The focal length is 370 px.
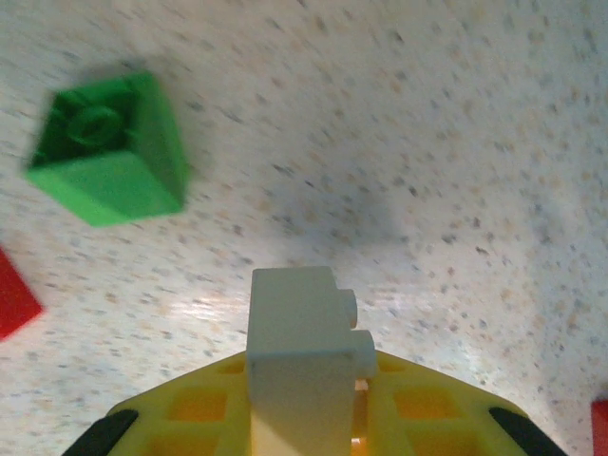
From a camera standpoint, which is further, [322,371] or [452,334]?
[452,334]

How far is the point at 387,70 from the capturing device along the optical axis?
0.110m

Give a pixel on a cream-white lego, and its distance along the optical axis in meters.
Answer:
(299, 332), 0.067 meters

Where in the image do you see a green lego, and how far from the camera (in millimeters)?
[109, 153], 91 millimeters

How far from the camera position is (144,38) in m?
0.111

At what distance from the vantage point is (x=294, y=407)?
2.50 inches

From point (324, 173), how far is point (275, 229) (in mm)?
25

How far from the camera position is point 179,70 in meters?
0.113

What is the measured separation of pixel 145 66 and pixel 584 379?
0.619ft

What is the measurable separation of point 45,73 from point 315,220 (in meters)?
0.097

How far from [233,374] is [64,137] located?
3.14 inches

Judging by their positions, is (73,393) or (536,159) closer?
(536,159)

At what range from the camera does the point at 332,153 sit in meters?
0.118

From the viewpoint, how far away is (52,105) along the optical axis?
10.5 centimetres

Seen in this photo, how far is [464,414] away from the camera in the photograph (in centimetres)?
6.1

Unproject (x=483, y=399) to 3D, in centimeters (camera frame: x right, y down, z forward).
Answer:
(3.1, 3.0, 6.5)

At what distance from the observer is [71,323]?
0.143 metres

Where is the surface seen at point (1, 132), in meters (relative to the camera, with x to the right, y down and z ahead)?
(-0.100, -0.033, 0.121)

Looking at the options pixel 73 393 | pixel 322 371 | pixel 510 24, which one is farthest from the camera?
pixel 73 393
